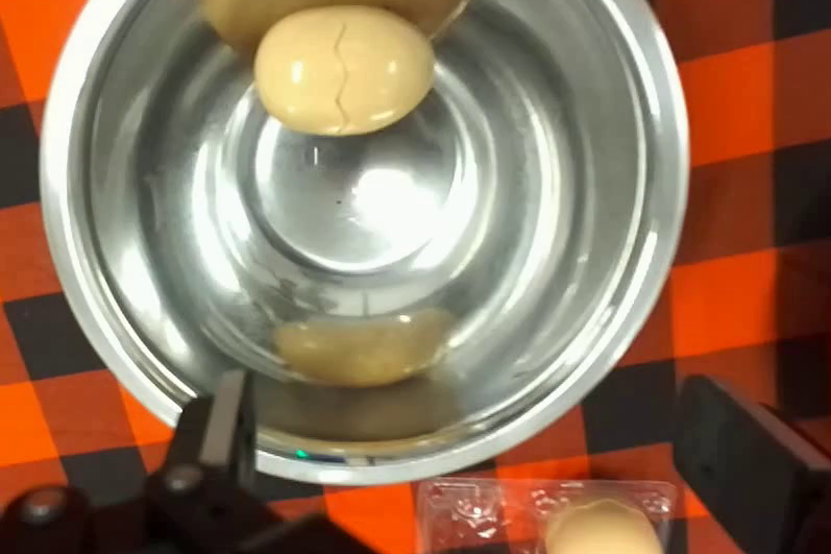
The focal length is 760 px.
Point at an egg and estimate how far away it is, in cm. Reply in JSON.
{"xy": [343, 71], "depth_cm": 26.1}
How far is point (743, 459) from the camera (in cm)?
13.6
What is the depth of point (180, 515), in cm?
10.8
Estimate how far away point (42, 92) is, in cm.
31.1
